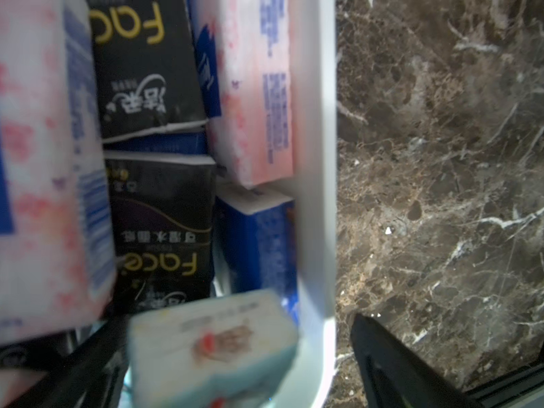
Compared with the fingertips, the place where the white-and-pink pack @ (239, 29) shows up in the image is higher.
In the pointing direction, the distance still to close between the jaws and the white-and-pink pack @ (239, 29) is 3 centimetres.
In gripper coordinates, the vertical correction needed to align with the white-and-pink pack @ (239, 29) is 10 centimetres up.
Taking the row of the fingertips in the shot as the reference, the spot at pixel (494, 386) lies below it.
